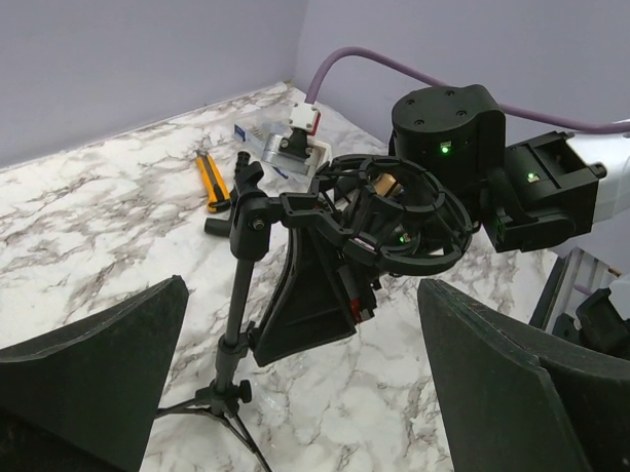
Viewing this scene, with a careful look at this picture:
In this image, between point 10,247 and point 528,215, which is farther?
point 10,247

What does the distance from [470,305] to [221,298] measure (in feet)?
1.439

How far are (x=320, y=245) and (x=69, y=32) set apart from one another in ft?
1.691

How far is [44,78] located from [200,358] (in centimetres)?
44.3

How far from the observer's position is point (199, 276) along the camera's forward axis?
0.530 meters

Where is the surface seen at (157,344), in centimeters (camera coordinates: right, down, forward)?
(-4.8, 3.3, 12.4)

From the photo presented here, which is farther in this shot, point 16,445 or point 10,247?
point 10,247

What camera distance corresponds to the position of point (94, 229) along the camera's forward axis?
539mm

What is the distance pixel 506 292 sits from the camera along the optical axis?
2.139ft

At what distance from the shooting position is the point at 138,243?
54.1 centimetres

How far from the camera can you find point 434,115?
0.258 meters

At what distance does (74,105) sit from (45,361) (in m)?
0.657

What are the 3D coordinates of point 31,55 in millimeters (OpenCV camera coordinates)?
(-369, -235, 527)

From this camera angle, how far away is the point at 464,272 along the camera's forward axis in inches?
26.00

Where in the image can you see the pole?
[239,297]

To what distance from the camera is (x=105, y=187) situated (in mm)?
598

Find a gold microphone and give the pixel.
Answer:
(385, 185)

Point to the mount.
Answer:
(401, 220)

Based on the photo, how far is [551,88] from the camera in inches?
26.65

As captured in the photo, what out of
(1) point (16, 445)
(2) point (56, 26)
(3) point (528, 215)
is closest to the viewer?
(1) point (16, 445)
